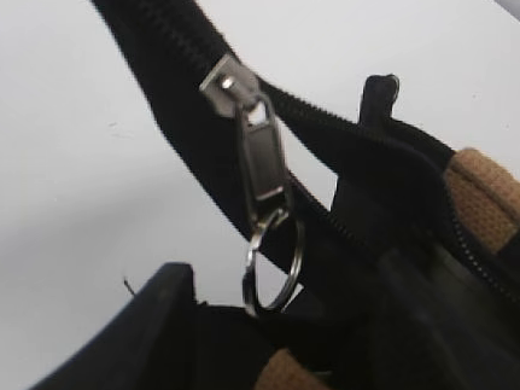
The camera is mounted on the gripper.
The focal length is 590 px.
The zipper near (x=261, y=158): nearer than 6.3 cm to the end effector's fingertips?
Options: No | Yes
Yes
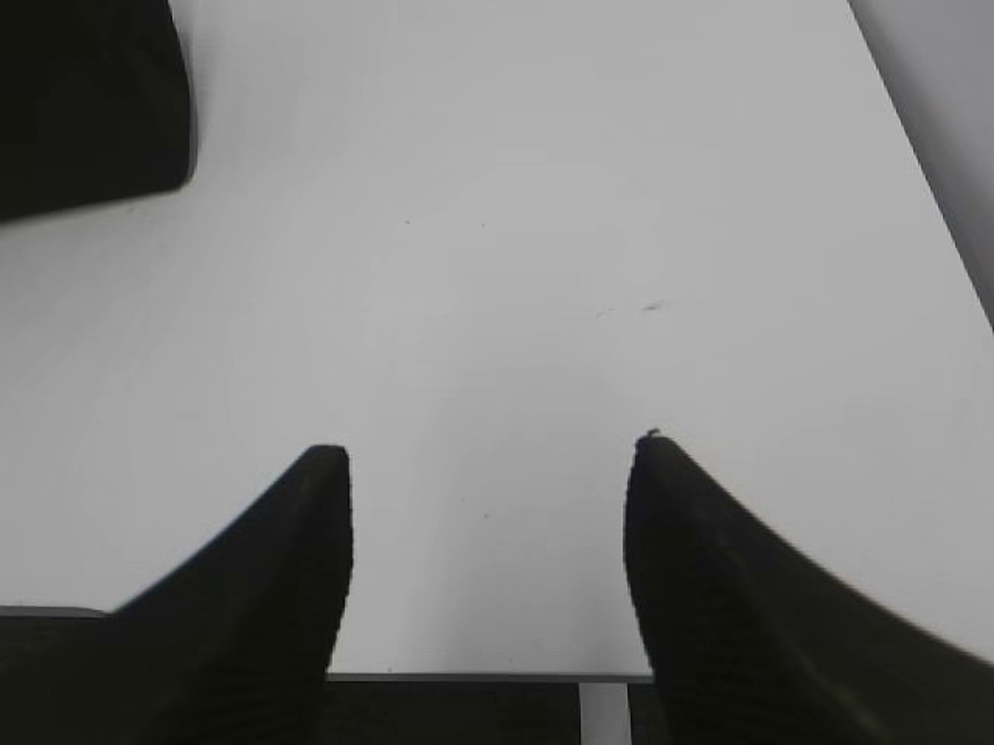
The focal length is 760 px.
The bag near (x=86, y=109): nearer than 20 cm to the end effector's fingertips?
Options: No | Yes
No
